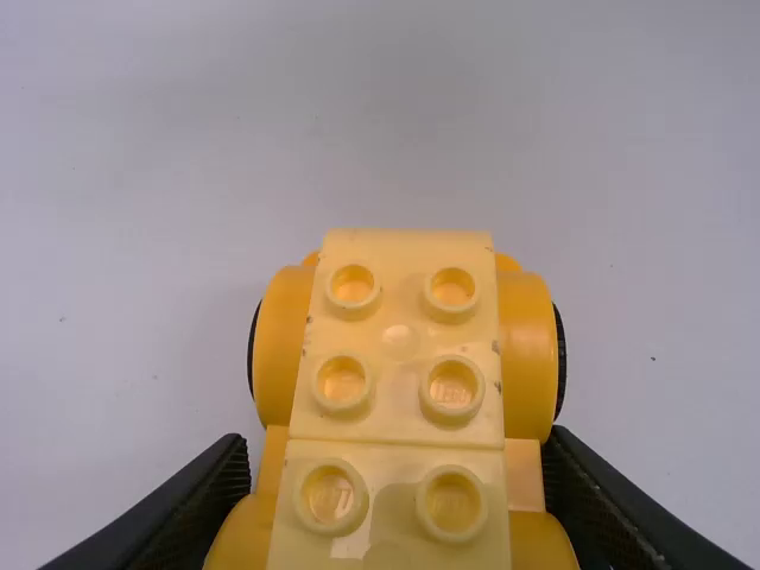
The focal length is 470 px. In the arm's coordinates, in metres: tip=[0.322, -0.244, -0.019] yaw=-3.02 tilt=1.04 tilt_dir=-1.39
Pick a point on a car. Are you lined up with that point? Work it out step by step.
Car: pixel (398, 392)
Going straight down, the gripper lands at: (392, 457)
Error right in the image ≈ 0.004 m
Error up in the image ≈ 0.002 m
Image right, in the arm's axes = (cos(yaw), sin(yaw)) = (cos(-3.02), sin(-3.02)) = (-0.993, -0.121)
Image up, in the arm's axes = (-sin(yaw), cos(yaw)) = (0.121, -0.993)
Move = error right · image right + error up · image up = 0.004 · (-0.993, -0.121) + 0.002 · (0.121, -0.993) = (-0.004, -0.002) m
New position = tip + move = (0.322, -0.244) + (-0.004, -0.002) = (0.318, -0.246) m
Length of the move = √((-0.004)² + (-0.002)²) = 0.004 m
Lined up (within 0.02 m)? 0.004 < 0.02, so yes
